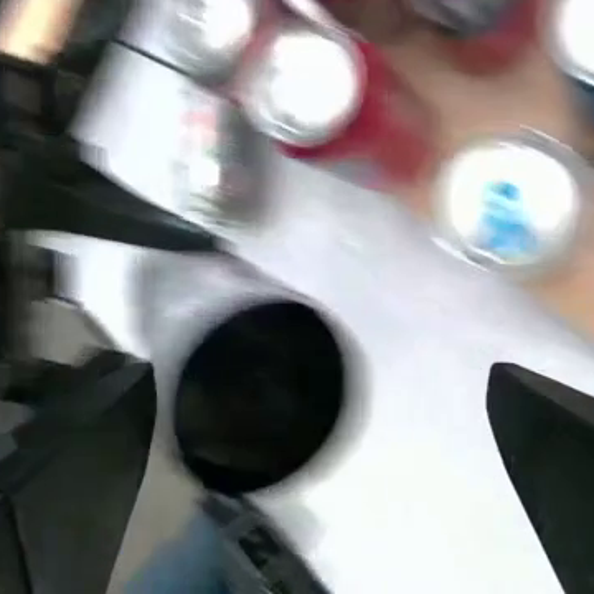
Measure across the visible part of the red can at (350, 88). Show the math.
Actual size ≈ 5.5 cm
Endpoints: (320, 162), (369, 43)
Apparent size = √((369 − 320)² + (162 − 43)²) = 129 px
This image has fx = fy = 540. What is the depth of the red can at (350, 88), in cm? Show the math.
Distance from the camera = focal length × actual size / apparent size = 540 × 5.5 / 129 = 23.0 cm
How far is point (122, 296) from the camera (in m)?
0.53
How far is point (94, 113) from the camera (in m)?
0.55
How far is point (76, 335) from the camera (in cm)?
57.0
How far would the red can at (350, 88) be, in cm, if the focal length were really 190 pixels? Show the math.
Distance from the camera = focal length × actual size / apparent size = 190 × 5.5 / 129 = 8.1 cm
